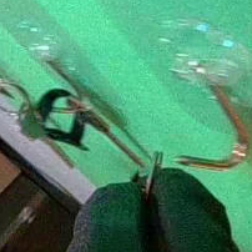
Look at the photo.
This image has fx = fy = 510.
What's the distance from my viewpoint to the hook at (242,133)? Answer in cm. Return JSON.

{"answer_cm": 11.5}

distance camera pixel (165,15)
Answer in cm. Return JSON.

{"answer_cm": 10.3}

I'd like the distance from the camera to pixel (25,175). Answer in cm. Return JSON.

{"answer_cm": 87.0}

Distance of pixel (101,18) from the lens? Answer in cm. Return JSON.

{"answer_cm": 12.3}

